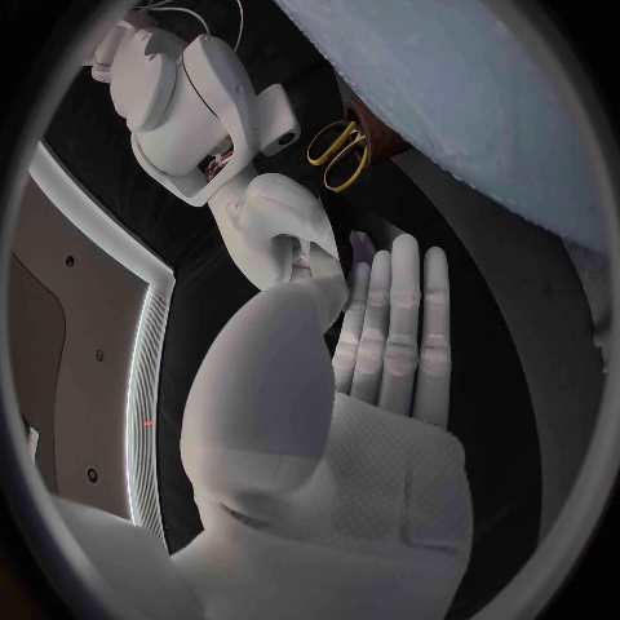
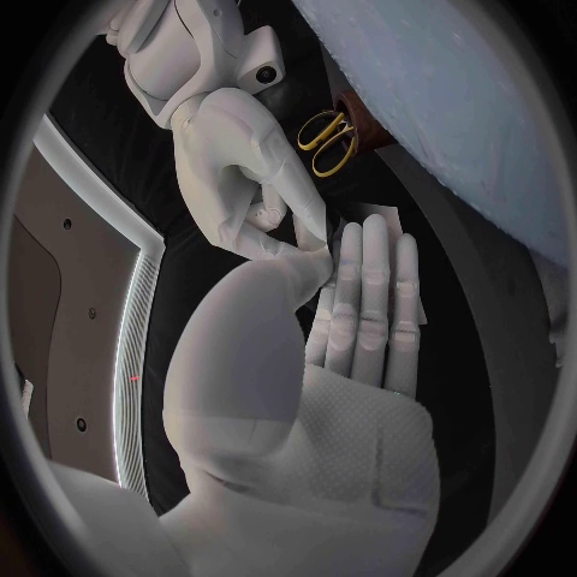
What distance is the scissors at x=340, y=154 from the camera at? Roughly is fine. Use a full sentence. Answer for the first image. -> Relative to the camera, the scissors at x=340, y=154 sit at a depth of 0.21 metres.
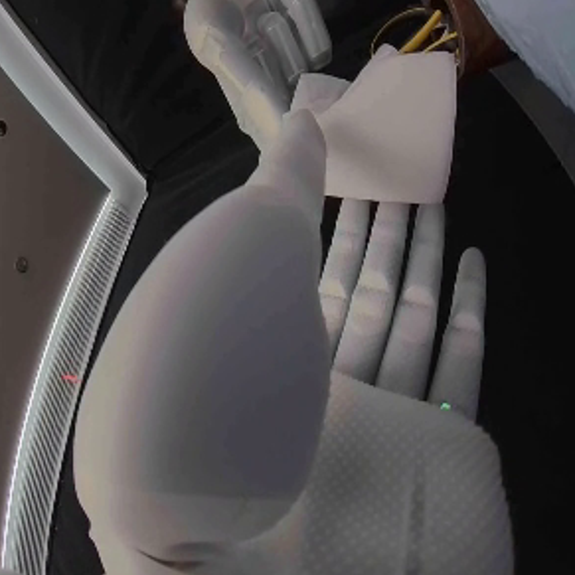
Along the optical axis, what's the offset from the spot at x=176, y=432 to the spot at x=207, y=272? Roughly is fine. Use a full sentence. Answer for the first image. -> Measured from the camera, the spot at x=207, y=272 sits behind the spot at x=176, y=432 by 0.28 metres.
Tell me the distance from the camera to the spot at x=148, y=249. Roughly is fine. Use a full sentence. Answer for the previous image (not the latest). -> Relative to the camera, the spot at x=148, y=249 sits at a depth of 1.06 metres.
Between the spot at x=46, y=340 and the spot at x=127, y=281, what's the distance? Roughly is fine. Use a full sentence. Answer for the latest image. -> As the crow flies, the spot at x=46, y=340 to the spot at x=127, y=281 is 0.46 metres.
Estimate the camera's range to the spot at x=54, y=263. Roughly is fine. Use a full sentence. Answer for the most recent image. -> From where the picture was taken, the spot at x=54, y=263 is about 0.95 metres away.
